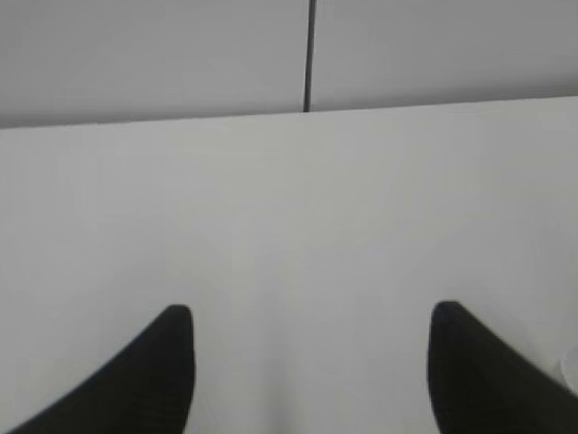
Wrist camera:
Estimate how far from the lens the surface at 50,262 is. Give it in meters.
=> about 0.388 meters
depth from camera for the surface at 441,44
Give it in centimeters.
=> about 49.6 centimeters
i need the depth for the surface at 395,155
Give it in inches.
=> about 18.5 inches
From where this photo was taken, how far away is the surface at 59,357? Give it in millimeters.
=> about 337 millimeters
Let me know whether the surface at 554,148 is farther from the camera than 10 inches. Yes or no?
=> yes
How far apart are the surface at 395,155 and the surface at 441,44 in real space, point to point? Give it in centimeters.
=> about 12.5 centimeters
